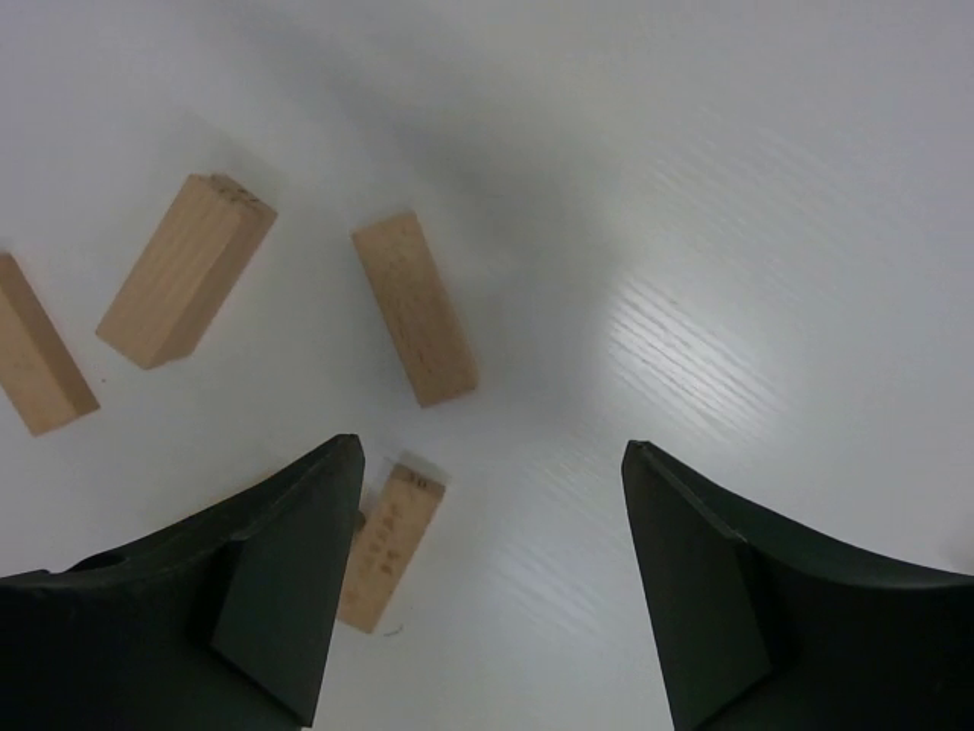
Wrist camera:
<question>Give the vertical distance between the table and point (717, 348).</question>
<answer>Around 0.0 centimetres</answer>
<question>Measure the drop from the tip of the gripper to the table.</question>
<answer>Around 10.5 centimetres</answer>
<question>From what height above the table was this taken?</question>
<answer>Around 24.5 centimetres</answer>
